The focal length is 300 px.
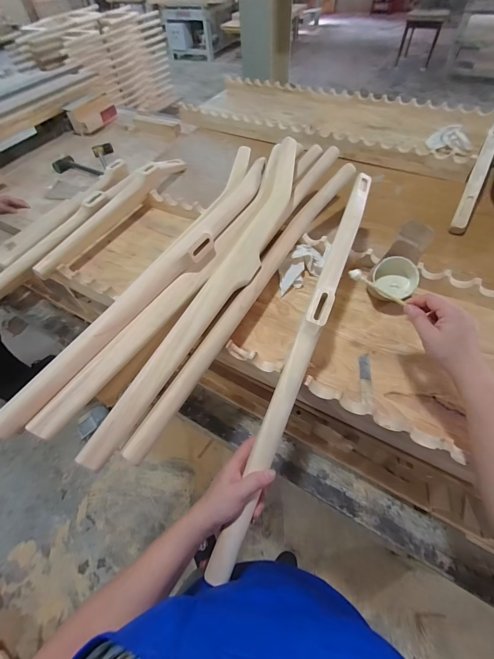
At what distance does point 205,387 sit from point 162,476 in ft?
2.652

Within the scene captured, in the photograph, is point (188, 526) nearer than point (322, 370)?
Yes

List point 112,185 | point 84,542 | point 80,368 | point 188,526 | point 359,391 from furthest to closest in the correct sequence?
point 84,542
point 112,185
point 359,391
point 80,368
point 188,526

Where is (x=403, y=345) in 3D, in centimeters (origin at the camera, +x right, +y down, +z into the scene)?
(28.5, 2.8, 55.0)

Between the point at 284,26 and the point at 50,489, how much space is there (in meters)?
2.686

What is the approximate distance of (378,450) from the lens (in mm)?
610

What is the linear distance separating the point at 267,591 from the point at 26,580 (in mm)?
1315

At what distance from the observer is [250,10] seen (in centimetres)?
156.9

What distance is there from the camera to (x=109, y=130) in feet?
5.067

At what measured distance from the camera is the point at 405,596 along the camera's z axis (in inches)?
42.01

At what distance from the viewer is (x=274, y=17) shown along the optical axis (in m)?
1.590

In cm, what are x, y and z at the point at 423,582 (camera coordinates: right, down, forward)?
(60.6, 87.0, 106.4)

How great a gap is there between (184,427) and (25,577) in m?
0.774

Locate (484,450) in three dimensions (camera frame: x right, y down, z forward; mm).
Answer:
(270, 137, 349)

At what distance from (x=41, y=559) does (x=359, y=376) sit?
1429 mm

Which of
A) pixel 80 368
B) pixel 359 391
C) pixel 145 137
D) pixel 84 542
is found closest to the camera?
pixel 80 368

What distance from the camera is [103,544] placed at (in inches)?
46.02

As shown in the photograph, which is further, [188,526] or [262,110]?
[262,110]

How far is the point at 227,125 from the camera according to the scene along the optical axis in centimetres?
109.4

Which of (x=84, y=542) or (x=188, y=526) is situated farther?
(x=84, y=542)

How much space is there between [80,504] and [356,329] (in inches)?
53.61

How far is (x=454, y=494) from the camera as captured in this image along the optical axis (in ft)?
1.850

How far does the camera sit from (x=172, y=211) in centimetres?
82.2
